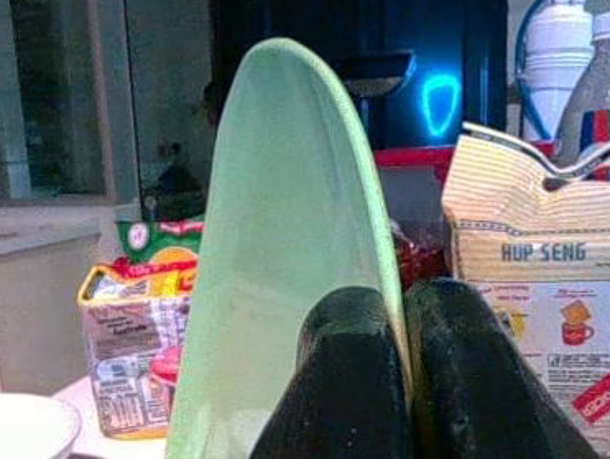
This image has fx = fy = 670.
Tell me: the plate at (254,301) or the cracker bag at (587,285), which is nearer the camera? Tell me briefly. The plate, I think.
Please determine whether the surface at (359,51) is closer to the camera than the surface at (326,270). no
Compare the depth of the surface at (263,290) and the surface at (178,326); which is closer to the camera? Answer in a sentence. The closer one is the surface at (263,290).
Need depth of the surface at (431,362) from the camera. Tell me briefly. Roughly 2.8 in.
